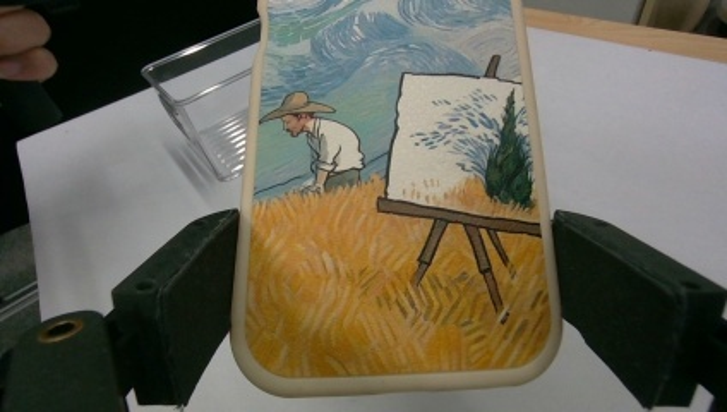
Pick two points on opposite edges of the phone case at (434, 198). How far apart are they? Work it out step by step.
Physical size ≈ 7.2 cm
Edge pixels: (242, 198), (546, 198)
Size in pixels = 546 − 242 = 304 px
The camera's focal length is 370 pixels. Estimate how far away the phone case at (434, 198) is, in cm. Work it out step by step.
Depth = focal length × physical size / size in pixels = 370 × 7.2 / 304 = 8.8 cm
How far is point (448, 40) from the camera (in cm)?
9.8
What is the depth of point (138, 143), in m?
0.35
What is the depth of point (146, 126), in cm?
37.2
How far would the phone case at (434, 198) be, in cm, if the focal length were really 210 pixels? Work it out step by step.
Depth = focal length × physical size / size in pixels = 210 × 7.2 / 304 = 5.0 cm
